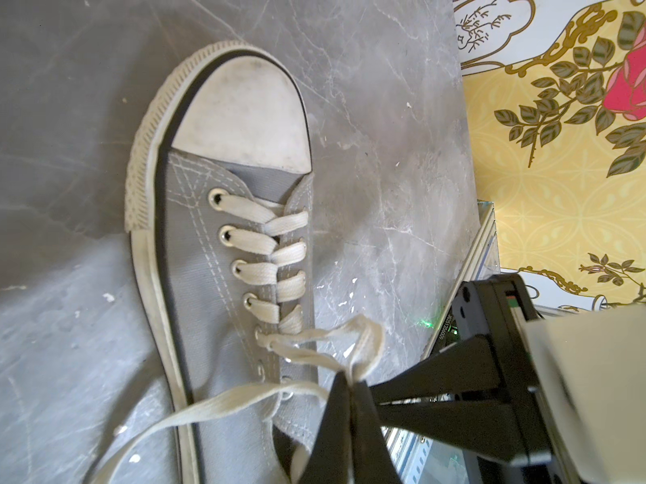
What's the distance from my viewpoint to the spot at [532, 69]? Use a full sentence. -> The depth of the spot at [532, 69] is 40.0 cm.
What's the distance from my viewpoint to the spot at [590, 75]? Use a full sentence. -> The depth of the spot at [590, 75] is 36.2 cm.
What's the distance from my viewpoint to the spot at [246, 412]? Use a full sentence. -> The depth of the spot at [246, 412] is 13.8 cm.
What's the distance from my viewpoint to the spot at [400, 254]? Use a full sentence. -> The depth of the spot at [400, 254] is 30.8 cm.
